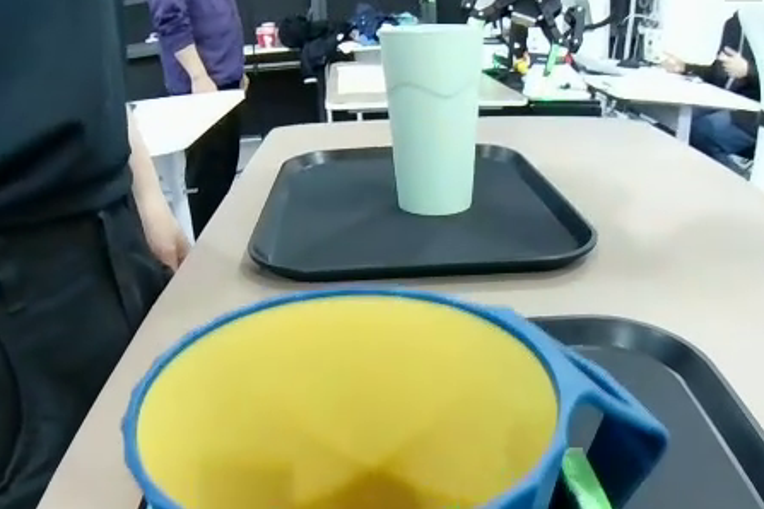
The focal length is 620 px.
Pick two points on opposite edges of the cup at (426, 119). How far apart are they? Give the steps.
Actual size ≈ 7.2 cm
Opposite edges: (390, 119), (476, 119)
Size in the image = 476 - 390 = 86 px
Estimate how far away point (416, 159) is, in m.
0.516
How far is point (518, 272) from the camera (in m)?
0.425
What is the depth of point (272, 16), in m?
4.178
